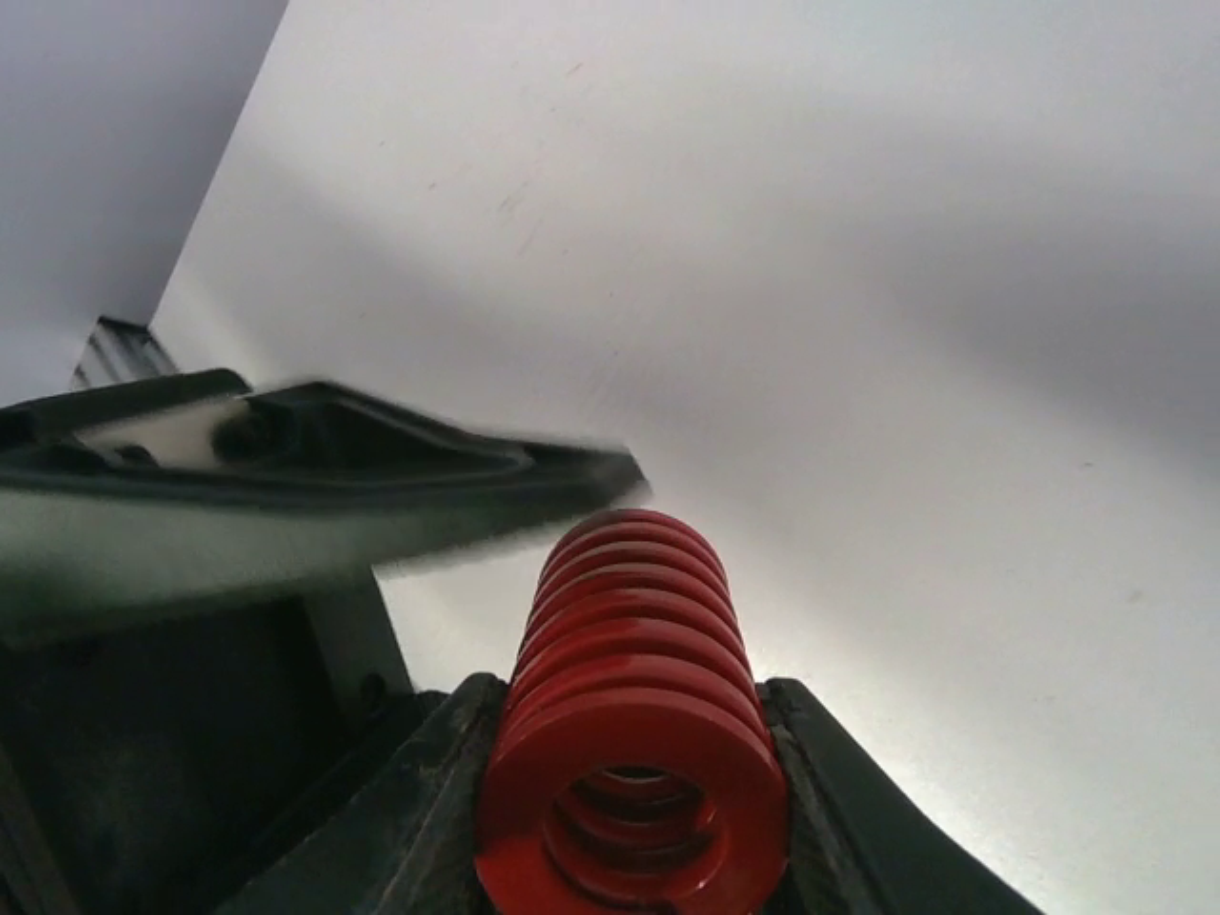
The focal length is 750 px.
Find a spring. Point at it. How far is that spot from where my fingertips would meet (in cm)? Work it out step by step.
Where the fingertips would meet: pixel (616, 716), depth ≈ 9.6 cm
Spring: pixel (631, 752), depth ≈ 7.0 cm
Ahead = object depth − fingertip depth = 7.0 − 9.6 = -2.6 cm
Right of the fingertips ≈ 0.1 cm
Down from the fingertips ≈ -0.6 cm
Total distance = √(ahead² + right² + down²) = √((-2.6)² + 0.1² + (-0.6)²) = 2.7 cm
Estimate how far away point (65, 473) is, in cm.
10.6
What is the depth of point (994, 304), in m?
0.232
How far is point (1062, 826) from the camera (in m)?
0.203
